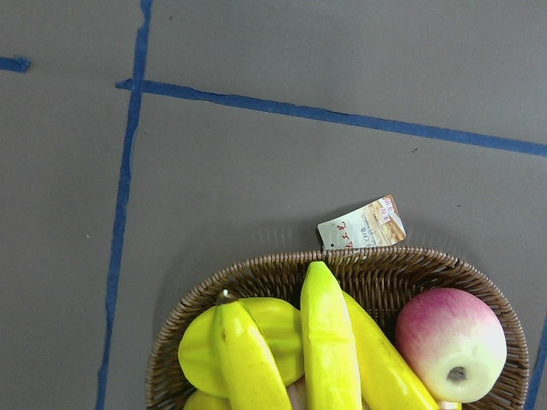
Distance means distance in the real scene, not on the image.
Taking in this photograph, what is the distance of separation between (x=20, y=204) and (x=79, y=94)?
4.23 inches

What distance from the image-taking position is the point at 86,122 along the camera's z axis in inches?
13.04

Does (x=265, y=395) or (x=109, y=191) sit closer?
(x=265, y=395)

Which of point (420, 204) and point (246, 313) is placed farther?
point (420, 204)

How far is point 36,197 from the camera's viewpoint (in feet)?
1.105

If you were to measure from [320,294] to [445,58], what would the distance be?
0.227 m

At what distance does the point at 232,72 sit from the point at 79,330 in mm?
265

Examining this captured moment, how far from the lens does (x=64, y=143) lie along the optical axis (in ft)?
1.091

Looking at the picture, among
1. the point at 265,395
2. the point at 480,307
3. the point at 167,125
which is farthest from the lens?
the point at 167,125

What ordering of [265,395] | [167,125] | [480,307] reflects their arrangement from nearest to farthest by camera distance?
1. [265,395]
2. [480,307]
3. [167,125]

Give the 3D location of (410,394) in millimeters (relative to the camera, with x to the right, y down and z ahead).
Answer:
(94, 131, 272)

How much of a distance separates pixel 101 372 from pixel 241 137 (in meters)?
0.246

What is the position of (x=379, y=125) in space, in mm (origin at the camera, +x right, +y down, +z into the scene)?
(91, -68, 340)

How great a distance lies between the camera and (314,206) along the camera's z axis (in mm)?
347

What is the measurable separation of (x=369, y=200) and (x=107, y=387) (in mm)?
291

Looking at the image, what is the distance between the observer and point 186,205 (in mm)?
342

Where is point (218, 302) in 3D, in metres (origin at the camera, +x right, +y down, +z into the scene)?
(-0.038, 0.066, 0.265)

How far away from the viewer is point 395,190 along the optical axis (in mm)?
348

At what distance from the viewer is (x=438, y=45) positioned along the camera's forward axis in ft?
1.099

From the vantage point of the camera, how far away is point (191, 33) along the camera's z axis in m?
0.326

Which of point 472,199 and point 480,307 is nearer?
point 480,307

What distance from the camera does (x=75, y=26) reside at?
0.322 metres

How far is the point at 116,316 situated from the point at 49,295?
6.1cm
